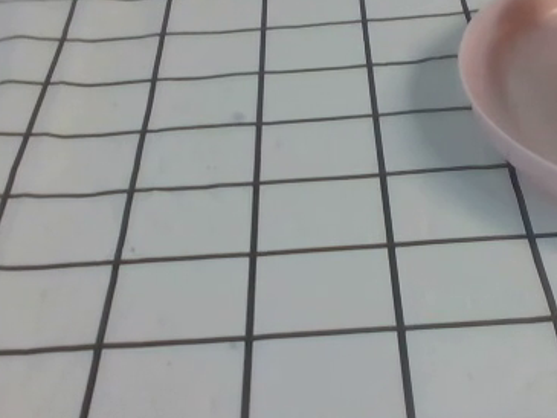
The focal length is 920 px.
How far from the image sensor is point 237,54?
1.395ft

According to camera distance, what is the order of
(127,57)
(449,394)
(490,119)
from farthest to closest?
(127,57)
(490,119)
(449,394)

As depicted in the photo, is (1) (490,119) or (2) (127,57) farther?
(2) (127,57)

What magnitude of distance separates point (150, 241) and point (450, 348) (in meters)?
0.12

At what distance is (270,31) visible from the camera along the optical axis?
17.24 inches

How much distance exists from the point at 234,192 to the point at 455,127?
0.09 m

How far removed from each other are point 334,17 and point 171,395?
229mm

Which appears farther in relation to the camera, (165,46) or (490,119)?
(165,46)

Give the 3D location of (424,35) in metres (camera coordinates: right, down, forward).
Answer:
(0.066, -0.078, 0.420)

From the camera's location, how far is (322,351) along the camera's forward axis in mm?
282

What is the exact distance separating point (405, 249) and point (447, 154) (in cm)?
5.5

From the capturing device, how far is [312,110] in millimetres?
384

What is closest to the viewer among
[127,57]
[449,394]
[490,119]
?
[449,394]

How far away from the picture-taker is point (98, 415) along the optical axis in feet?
0.90

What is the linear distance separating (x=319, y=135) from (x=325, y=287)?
87 mm

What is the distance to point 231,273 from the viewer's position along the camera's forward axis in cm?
31.4

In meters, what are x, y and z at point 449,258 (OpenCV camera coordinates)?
(0.058, 0.017, 0.308)

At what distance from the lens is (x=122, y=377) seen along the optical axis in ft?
0.93

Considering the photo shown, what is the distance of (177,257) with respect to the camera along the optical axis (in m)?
0.32

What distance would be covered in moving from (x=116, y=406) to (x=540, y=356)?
0.418 ft

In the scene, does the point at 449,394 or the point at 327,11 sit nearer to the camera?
the point at 449,394

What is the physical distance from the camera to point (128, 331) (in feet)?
0.98

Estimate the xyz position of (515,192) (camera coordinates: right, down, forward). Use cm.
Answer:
(8.5, -0.6, 32.9)
